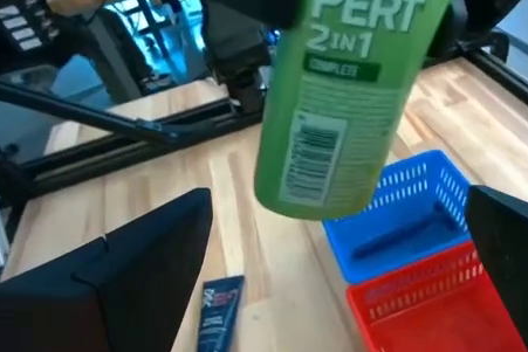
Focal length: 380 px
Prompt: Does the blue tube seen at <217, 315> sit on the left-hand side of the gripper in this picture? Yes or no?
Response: yes

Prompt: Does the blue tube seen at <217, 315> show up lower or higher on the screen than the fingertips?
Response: lower

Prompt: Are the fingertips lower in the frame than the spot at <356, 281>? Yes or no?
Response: no

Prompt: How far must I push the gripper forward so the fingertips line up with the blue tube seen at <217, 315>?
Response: 0.194 meters

